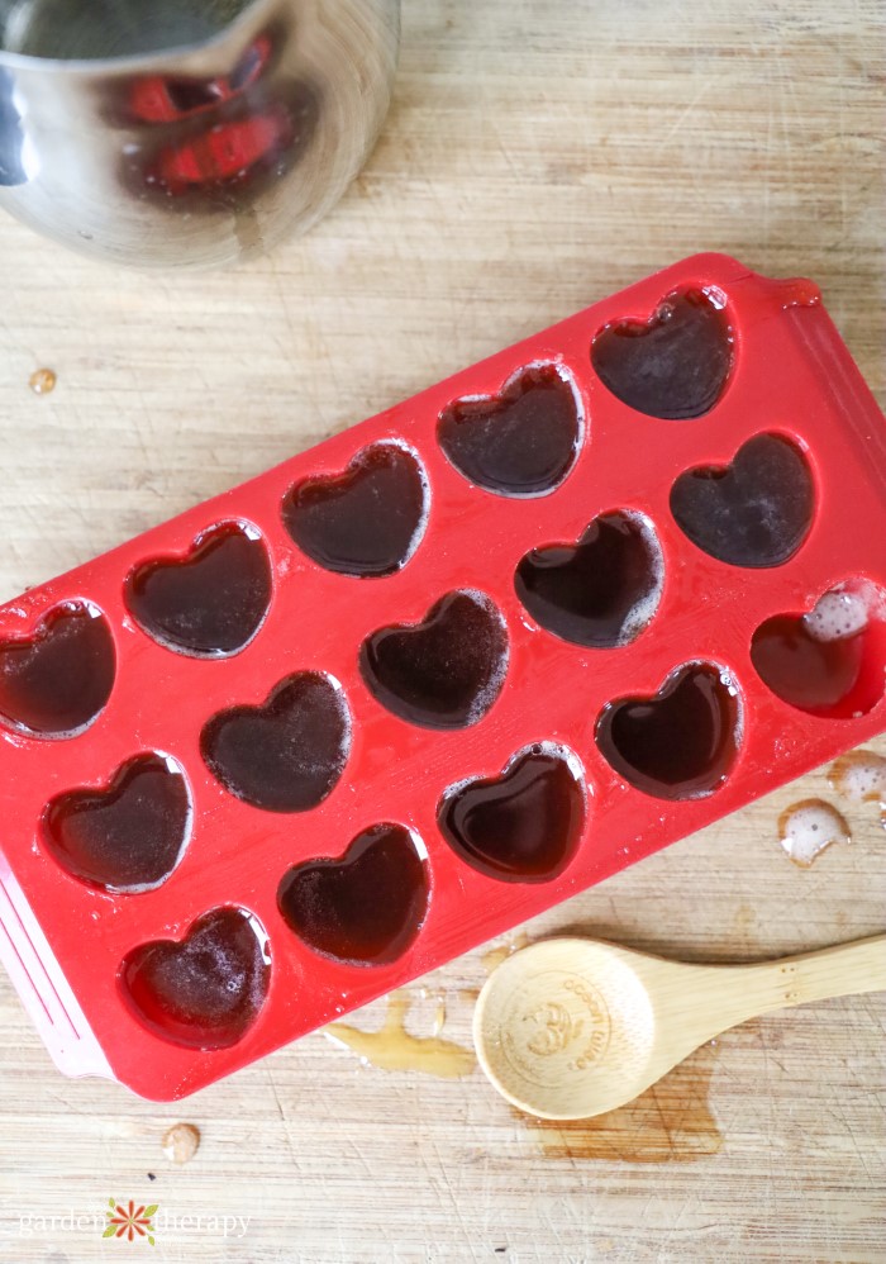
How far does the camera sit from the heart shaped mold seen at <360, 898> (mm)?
290
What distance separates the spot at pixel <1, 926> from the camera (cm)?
28.6
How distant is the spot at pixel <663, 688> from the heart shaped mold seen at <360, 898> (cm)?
7.7
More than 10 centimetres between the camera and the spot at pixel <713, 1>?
yes
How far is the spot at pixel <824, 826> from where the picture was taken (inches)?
12.4
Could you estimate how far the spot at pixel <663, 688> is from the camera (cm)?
29.3
